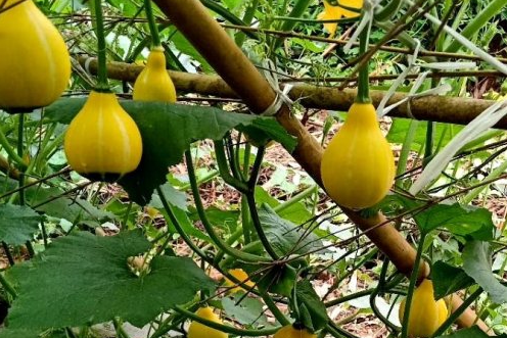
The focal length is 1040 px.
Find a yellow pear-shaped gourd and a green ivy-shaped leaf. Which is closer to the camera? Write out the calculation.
Yellow pear-shaped gourd: pixel (14, 51), depth ~ 72.9 cm
Green ivy-shaped leaf: pixel (100, 283), depth ~ 101.0 cm
Depths: 72.9 < 101.0
Answer: yellow pear-shaped gourd
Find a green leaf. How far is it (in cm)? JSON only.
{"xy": [163, 135], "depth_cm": 91.4}
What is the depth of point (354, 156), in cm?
80.9
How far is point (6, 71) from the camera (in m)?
0.733
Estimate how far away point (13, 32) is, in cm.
72.9
